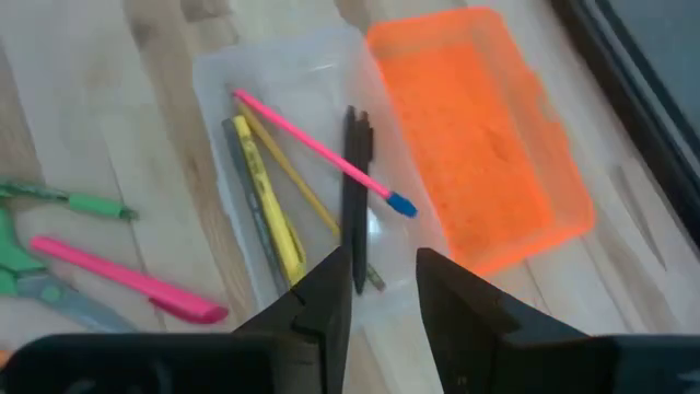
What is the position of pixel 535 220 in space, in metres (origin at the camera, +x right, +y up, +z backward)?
(0.159, -0.017, -0.305)

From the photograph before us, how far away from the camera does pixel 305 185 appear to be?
274 mm

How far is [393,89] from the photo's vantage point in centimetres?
31.2

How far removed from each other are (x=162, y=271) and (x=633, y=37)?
0.491m

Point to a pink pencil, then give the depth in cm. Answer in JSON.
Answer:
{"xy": [340, 163], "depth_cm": 26.6}

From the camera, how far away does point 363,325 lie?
0.264 metres

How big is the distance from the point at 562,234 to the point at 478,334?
26.0 centimetres

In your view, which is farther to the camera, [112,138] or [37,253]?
[112,138]

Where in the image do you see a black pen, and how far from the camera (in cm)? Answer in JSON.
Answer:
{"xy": [361, 192], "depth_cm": 26.8}

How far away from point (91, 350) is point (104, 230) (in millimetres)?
258

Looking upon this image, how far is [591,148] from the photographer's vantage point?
340mm

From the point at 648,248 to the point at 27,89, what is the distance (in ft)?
1.742

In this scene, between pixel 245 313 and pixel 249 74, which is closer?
pixel 245 313

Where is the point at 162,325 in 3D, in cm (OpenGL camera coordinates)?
(-12.8, -8.5, -24.0)

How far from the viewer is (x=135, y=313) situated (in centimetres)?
23.9

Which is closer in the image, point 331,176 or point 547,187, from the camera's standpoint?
point 331,176

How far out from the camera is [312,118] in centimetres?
29.2

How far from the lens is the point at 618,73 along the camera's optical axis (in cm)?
34.8

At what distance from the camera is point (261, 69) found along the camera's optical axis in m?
0.282
